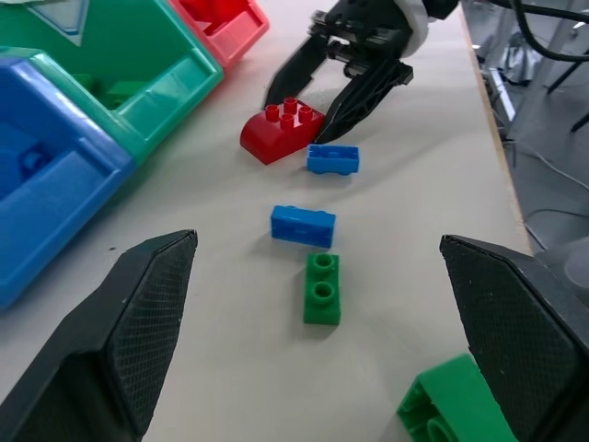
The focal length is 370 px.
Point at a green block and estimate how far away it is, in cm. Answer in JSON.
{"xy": [322, 284], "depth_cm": 15.8}
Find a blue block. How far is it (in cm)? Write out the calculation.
Pixel: (295, 225)
Opposite edges: (271, 220), (333, 231)
Apparent size = √((333 − 271)² + (231 − 220)²) = 63 px
Real size ≈ 3.3 cm
Distance from the camera = focal length × real size / apparent size = 370 × 3.3 / 63 = 19.4 cm
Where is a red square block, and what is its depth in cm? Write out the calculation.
Pixel: (282, 129)
Opposite edges: (243, 147), (317, 112)
Apparent size = √((317 − 243)² + (147 − 112)²) = 82 px
Real size ≈ 5.5 cm
Distance from the camera = focal length × real size / apparent size = 370 × 5.5 / 82 = 24.8 cm
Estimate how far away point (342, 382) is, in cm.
13.8
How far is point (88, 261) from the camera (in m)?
0.185
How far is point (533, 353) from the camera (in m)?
0.065
